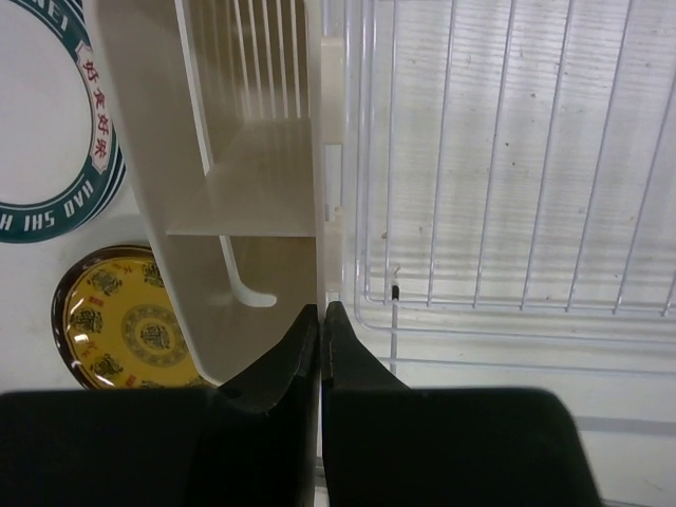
Estimate, in the real 3D scene, the distance from the surface at (273,106) to the surface at (656,228). -> 25.9 centimetres
Estimate, in the real 3D scene, the distance from the surface at (53,370) to the surface at (110,41). -> 35.5 centimetres
Estimate, in the real 3D scene, the distance from the surface at (80,104) to the surface at (493,184). -> 27.3 centimetres
camera to the surface at (110,41) longer than camera to the surface at (551,39)? -> no
